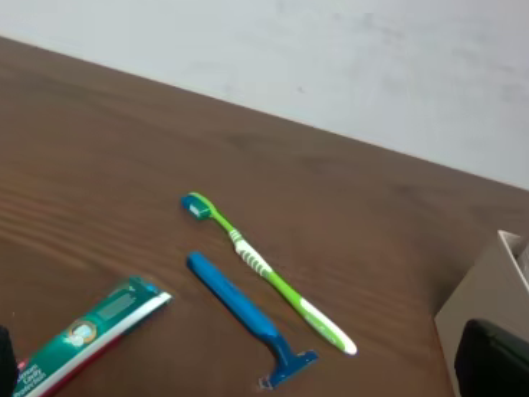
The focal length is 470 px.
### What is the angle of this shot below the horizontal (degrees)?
roughly 33 deg

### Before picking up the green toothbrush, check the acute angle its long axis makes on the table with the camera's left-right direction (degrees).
roughly 53 deg

